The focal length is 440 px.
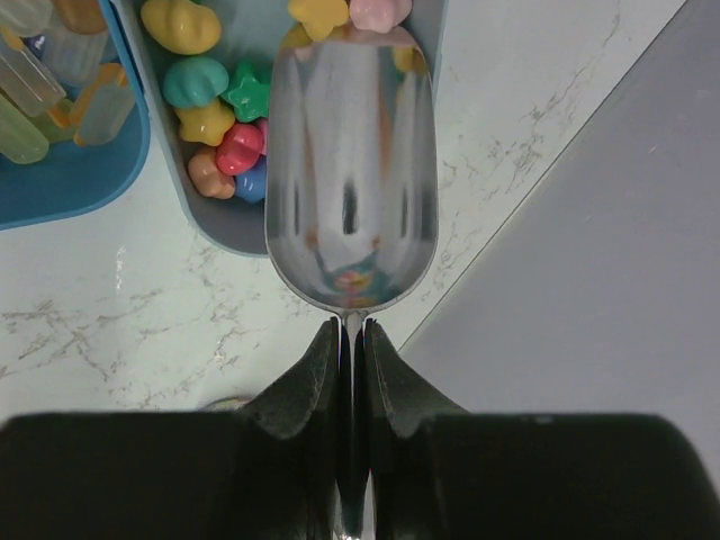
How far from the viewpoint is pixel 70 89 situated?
15.6 cm

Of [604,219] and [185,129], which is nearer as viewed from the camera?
[185,129]

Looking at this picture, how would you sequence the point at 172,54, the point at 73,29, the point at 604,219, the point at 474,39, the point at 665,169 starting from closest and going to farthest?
the point at 73,29 → the point at 172,54 → the point at 474,39 → the point at 665,169 → the point at 604,219

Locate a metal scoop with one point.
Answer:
(349,169)

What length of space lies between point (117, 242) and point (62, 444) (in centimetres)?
21.2

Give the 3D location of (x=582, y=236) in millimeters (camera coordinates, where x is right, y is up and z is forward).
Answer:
(167, 26, 326)

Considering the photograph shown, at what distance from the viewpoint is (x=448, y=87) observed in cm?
21.7

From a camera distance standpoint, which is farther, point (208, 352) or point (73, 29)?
point (208, 352)

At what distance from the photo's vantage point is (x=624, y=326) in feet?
0.971

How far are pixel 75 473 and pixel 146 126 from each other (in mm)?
132

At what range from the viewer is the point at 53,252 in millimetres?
210

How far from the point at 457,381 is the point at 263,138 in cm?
30.9

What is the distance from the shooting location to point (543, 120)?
0.834ft

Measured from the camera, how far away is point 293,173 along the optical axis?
12.0cm

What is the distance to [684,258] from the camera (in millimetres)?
271

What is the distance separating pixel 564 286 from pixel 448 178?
14.4 centimetres

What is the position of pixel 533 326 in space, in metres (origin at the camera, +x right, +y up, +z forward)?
(0.142, -0.045, 0.355)

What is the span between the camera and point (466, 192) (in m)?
0.276
